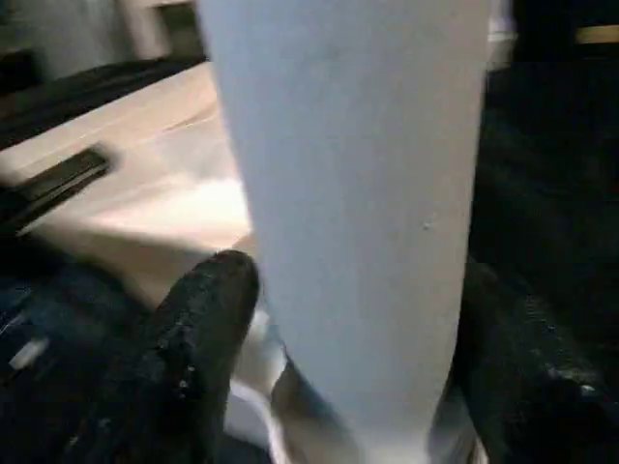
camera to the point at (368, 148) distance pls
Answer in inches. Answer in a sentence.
The point at (368, 148) lies at roughly 1.9 in from the camera.
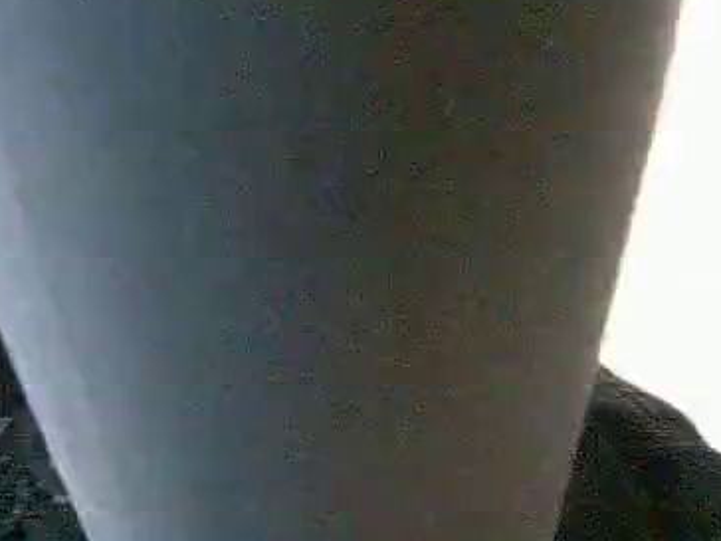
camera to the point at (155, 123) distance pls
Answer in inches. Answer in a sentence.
The point at (155, 123) lies at roughly 1.7 in from the camera.
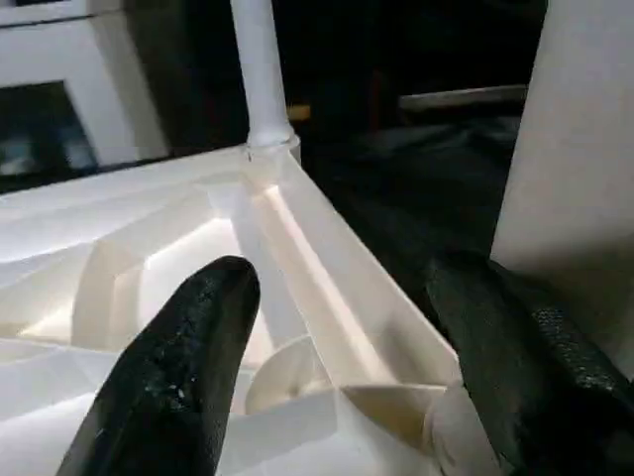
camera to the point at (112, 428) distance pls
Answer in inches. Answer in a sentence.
The point at (112, 428) lies at roughly 2.3 in from the camera.
